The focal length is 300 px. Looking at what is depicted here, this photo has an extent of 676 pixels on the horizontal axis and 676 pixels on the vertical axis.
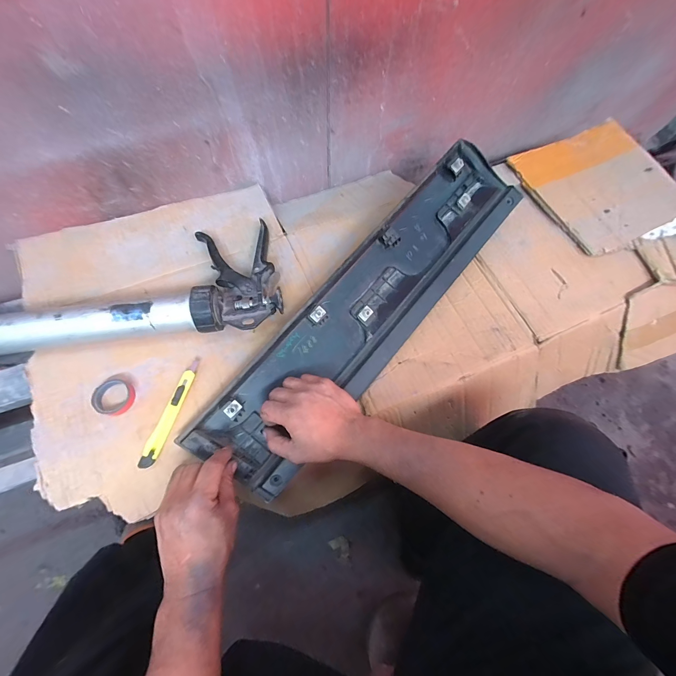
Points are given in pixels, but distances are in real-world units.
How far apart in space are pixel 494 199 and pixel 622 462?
390 mm

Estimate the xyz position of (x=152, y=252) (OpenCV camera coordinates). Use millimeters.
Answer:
(-305, -140, 501)

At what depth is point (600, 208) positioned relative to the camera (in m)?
0.543

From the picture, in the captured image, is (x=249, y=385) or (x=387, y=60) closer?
(x=249, y=385)

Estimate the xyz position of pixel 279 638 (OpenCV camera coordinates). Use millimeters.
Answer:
(-114, 588, 595)

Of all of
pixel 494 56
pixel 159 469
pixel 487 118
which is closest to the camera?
pixel 159 469

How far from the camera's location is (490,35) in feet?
1.546

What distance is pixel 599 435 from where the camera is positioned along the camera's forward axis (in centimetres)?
32.7

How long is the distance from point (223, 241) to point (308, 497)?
43.4 centimetres

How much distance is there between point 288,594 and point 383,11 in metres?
1.001

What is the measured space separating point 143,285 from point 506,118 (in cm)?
76.4

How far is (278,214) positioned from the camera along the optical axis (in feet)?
1.868

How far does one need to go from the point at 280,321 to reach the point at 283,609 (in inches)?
23.56

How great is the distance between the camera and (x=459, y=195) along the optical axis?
0.491 metres

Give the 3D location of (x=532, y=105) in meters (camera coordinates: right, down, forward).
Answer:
(0.390, -0.467, 0.610)

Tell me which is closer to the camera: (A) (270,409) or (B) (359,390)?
(A) (270,409)

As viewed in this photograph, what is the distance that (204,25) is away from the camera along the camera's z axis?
0.351 metres

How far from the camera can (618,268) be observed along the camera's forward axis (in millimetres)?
513

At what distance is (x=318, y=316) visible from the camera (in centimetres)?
42.0

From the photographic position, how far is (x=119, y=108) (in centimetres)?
39.0

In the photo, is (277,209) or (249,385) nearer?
(249,385)

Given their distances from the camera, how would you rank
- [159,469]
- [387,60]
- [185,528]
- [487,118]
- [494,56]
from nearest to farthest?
[185,528]
[159,469]
[387,60]
[494,56]
[487,118]

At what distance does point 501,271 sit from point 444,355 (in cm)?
18.1
